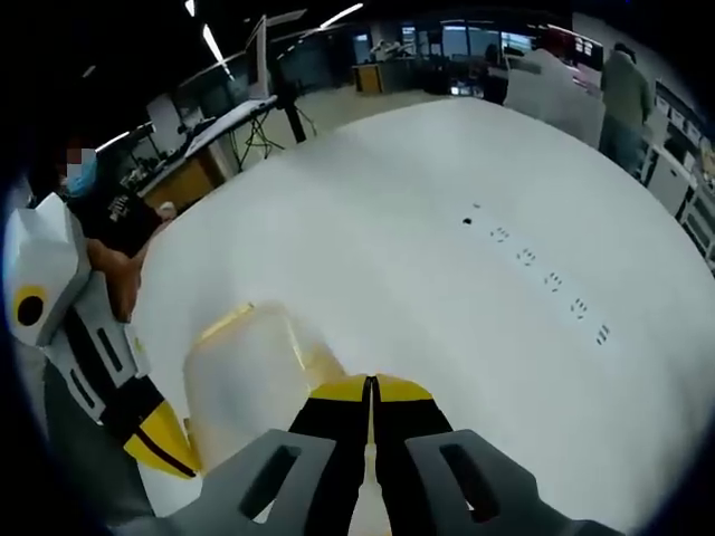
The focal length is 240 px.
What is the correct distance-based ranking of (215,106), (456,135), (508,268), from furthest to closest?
(215,106) → (456,135) → (508,268)

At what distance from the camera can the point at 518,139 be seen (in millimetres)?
402

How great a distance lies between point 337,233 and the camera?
0.292 meters

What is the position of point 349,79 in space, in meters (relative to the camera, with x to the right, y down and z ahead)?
(-0.392, -4.232, 3.919)

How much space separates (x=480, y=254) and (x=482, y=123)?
475 mm

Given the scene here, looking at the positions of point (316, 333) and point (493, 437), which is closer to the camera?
point (493, 437)

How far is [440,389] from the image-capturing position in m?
0.164

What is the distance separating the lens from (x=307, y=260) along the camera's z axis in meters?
0.273

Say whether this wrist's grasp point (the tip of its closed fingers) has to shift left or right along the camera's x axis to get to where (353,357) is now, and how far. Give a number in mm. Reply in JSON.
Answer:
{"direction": "left", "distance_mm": 23}

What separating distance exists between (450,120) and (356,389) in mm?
652

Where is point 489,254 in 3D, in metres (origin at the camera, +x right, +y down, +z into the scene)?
(0.132, -0.020, 0.231)

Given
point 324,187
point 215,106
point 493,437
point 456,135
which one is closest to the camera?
point 493,437

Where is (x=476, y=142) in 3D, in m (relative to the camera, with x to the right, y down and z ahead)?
(0.227, -0.269, 0.399)

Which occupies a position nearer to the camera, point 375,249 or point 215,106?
point 375,249

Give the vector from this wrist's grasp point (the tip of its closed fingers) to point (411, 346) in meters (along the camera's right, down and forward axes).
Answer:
(0.026, 0.008, 0.063)

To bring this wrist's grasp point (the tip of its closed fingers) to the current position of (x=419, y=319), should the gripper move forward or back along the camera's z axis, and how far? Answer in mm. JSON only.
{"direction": "forward", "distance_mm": 76}

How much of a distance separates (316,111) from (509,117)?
398.6cm

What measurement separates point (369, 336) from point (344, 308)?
0.039 m

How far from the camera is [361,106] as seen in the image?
3.249 metres

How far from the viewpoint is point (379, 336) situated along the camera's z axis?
0.662 feet

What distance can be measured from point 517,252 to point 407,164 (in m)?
0.240

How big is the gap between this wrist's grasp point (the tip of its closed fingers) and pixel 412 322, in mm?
82

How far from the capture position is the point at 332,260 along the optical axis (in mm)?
266

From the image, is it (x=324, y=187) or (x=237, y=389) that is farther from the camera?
(x=324, y=187)

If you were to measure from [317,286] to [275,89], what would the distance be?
545 millimetres

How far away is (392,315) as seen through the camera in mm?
212

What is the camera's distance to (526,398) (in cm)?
14.0
